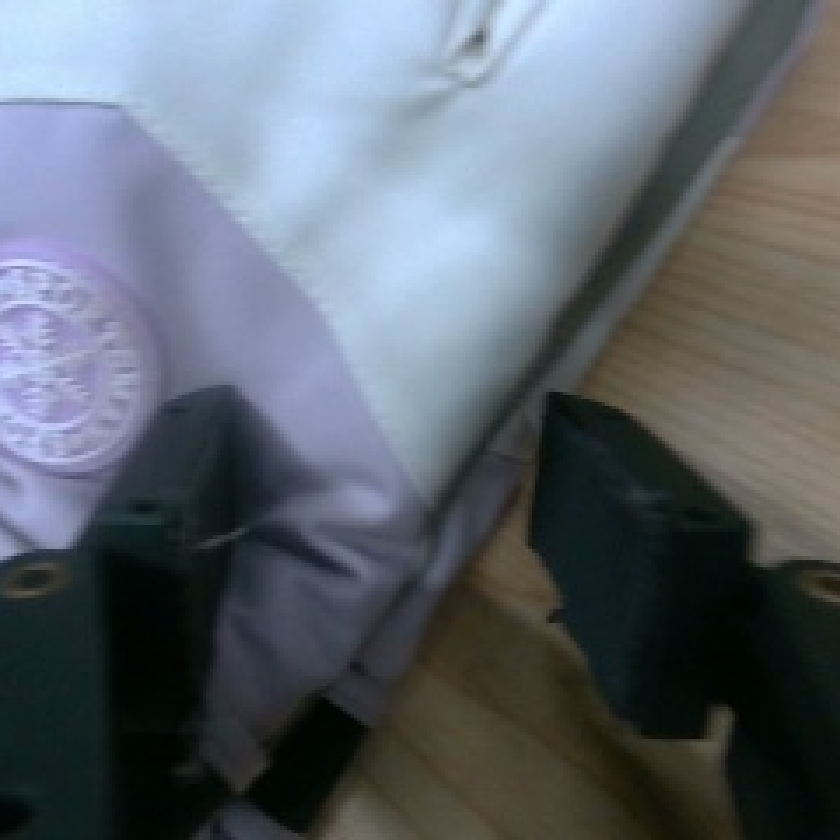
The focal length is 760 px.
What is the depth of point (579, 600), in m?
0.081
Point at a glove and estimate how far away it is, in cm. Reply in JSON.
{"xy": [302, 159], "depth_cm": 8.7}
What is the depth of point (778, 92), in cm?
13.5
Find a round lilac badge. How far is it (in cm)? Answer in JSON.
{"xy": [54, 362], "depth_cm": 9.5}
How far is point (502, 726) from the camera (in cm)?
10.6
